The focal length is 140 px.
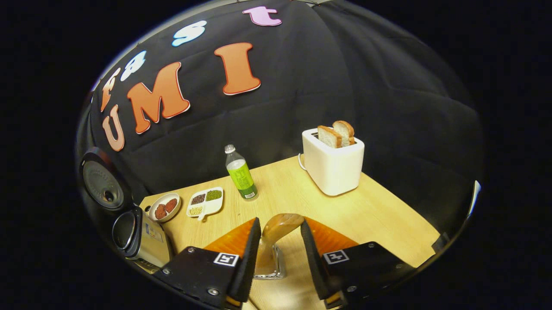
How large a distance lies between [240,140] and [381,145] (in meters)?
0.67

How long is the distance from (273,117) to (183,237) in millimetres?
638

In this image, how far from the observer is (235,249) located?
0.08m

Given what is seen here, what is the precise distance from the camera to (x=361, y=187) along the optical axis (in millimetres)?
368

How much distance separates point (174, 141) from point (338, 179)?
0.68 m

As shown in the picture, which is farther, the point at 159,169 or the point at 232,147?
the point at 159,169

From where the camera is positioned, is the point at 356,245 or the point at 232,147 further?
the point at 232,147

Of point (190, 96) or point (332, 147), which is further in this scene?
point (190, 96)

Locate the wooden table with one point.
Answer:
[380,215]

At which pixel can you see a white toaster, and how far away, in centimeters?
(332, 166), 31.3 centimeters

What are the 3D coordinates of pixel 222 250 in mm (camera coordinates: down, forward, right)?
(82, 79, -43)

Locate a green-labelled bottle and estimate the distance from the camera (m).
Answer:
[242, 174], 0.391 m

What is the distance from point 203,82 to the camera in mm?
437

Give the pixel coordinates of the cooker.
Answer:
(137,241)

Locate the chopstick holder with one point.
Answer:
(269, 264)

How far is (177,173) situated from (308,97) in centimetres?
78.0

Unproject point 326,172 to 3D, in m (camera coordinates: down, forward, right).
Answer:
(0.042, 0.335, 0.127)

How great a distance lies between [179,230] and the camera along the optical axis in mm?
328

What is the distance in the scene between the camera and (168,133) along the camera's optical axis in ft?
1.59

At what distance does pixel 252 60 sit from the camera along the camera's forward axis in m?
0.44

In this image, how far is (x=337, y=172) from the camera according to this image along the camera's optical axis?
0.32m

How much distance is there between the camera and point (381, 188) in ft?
1.08

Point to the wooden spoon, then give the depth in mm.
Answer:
(280,227), 125 mm
